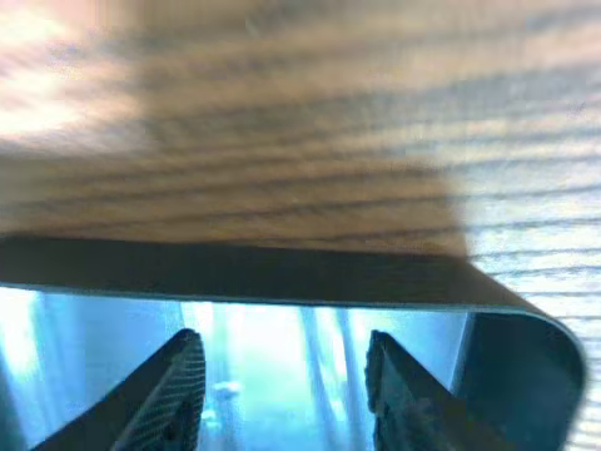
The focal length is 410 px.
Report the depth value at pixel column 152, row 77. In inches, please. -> I'd estimate 4.5 in.
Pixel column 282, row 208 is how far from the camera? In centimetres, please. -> Pixel column 282, row 208 sits about 12.7 cm away.
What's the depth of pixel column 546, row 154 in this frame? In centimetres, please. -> It's 12.2 cm away.
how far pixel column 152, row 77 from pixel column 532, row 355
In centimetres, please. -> The distance is about 12.8 cm.
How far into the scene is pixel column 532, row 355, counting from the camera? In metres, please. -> Close to 0.109 m.
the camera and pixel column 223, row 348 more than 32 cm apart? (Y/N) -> N
